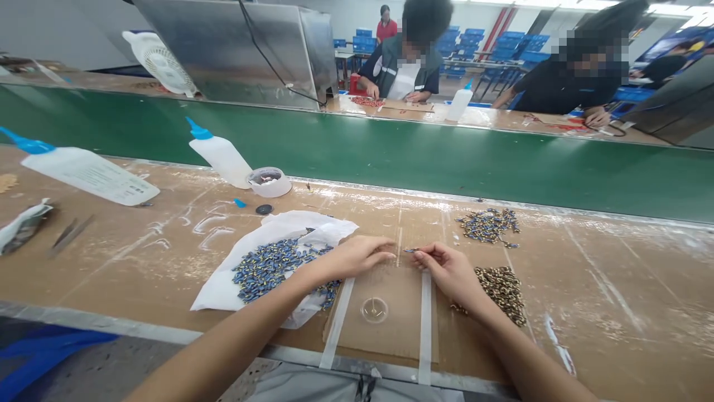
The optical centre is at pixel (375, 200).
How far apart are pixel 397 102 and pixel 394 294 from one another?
1209 millimetres

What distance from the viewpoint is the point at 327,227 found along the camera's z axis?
35.6 cm

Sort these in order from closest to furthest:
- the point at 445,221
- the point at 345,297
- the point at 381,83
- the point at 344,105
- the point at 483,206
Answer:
the point at 345,297
the point at 445,221
the point at 483,206
the point at 381,83
the point at 344,105

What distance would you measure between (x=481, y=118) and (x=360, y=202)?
3.282 feet

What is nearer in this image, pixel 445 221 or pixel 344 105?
pixel 445 221

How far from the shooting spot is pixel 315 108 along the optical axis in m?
0.879

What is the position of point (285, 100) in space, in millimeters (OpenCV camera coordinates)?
(-442, -650, 864)

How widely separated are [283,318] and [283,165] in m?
1.192

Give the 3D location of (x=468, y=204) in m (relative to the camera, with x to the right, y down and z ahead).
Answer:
(0.245, 0.013, 0.463)

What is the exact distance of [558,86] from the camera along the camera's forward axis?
3.299ft

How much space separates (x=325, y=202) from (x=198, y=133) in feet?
0.943

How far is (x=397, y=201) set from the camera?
456 millimetres

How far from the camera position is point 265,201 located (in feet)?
1.417

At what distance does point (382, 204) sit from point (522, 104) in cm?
162.4

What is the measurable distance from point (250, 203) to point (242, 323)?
1.066 feet

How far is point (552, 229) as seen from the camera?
0.420 meters

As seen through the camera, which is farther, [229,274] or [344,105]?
[344,105]

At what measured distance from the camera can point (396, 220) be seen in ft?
1.346

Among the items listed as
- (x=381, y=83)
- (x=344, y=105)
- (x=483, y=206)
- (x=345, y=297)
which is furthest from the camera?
(x=344, y=105)

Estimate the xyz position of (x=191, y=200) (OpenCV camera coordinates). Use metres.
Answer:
(-0.441, -0.002, 0.423)

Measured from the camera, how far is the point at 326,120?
95.8cm

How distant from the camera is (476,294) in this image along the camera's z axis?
0.236m

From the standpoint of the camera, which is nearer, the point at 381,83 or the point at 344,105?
the point at 381,83
